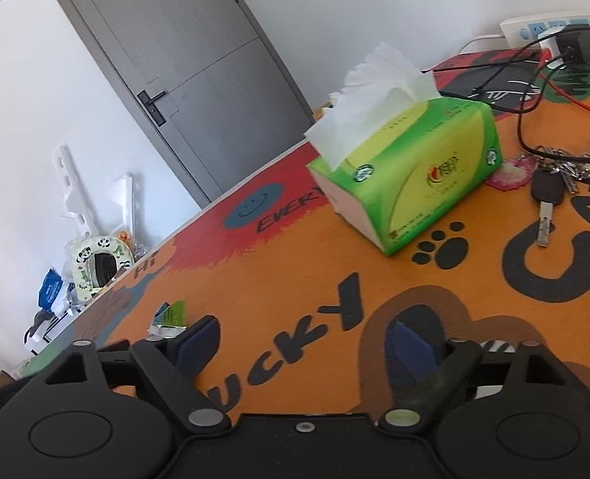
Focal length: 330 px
How far does the camera sit from the spot at (216, 289)? Give it in m. 0.3 metres
Is the spot at (130, 34) at a shallower depth than the spot at (427, 270)? No
Find the distance between the spot at (216, 289) and the spot at (80, 181). Give it in m. 1.8 metres
distance from camera to the spot at (238, 25)? Give it in m. 1.6 metres
So which is further, the spot at (200, 71) or the spot at (547, 107)? The spot at (200, 71)
need distance the spot at (427, 270) to the spot at (130, 34)
Give it in m. 2.0 metres
